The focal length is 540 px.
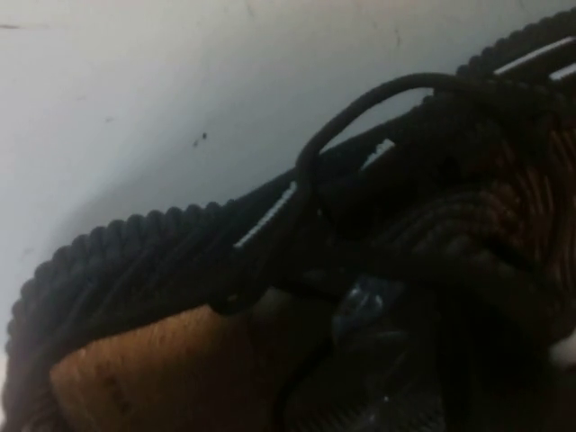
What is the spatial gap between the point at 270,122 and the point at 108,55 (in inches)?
2.31

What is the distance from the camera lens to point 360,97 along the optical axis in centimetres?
18.9

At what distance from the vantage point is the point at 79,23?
0.595 feet

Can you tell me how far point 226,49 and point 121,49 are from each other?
0.04m

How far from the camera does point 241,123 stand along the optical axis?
0.622 feet

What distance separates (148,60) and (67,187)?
53 mm

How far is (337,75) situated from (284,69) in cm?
1.8

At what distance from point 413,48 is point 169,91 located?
0.09m

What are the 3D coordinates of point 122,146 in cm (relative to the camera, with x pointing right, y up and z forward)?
(-5.5, 2.7, 19.0)

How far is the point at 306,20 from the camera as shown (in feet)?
0.60

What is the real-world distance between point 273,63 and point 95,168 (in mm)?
72

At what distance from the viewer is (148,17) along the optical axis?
0.18 meters

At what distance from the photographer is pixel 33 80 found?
7.26 inches

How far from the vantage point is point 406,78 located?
18.8 cm

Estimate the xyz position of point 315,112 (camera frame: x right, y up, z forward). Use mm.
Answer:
(12, 39, 190)

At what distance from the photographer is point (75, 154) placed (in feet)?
0.62

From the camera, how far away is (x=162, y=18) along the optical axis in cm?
18.2

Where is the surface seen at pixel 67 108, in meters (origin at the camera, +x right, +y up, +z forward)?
(-0.073, 0.039, 0.187)
